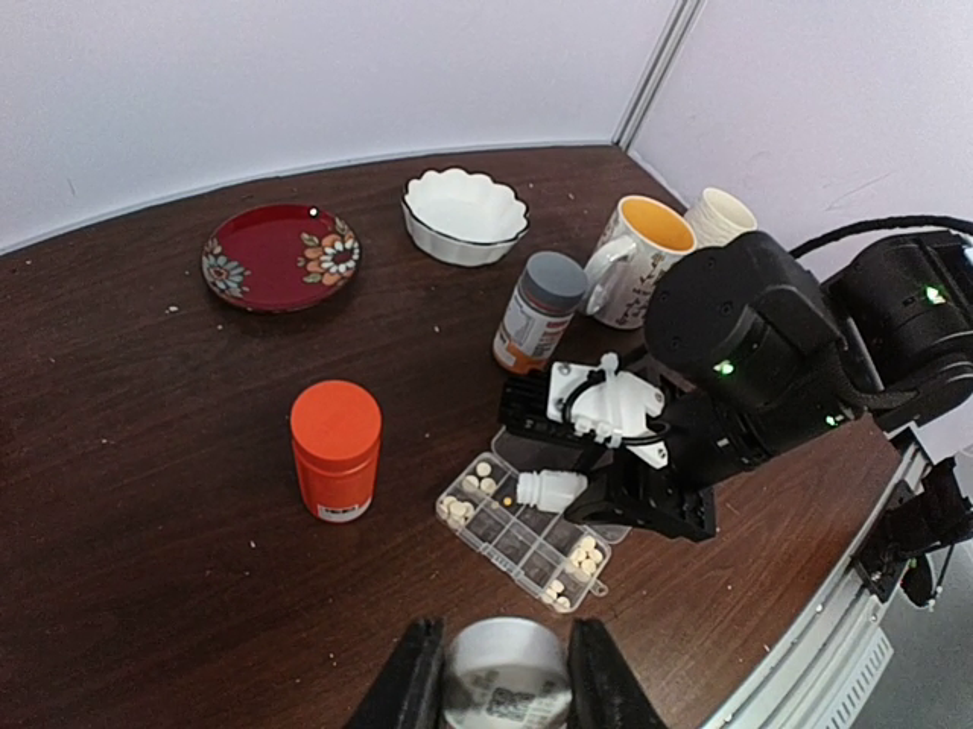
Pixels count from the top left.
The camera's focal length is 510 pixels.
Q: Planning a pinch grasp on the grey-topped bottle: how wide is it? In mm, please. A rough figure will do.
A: The grey-topped bottle is roughly 51 mm across.
